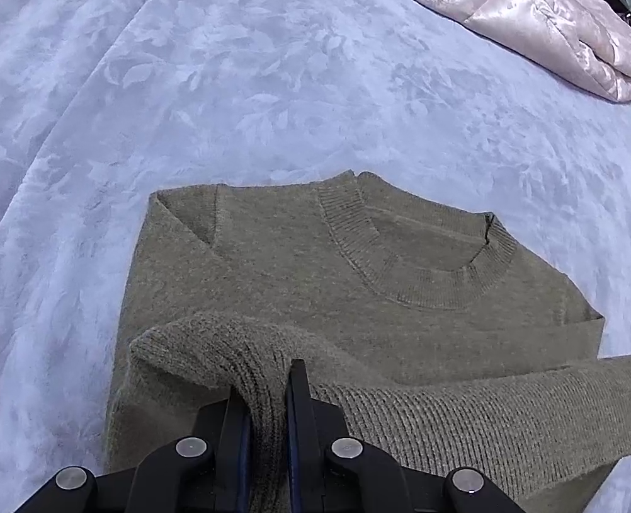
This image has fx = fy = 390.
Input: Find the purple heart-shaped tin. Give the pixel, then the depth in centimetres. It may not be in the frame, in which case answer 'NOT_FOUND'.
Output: NOT_FOUND
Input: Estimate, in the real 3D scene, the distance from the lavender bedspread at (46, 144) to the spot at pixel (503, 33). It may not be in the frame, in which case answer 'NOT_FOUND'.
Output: 52.8 centimetres
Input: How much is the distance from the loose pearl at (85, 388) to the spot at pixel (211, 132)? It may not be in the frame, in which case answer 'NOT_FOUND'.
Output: NOT_FOUND
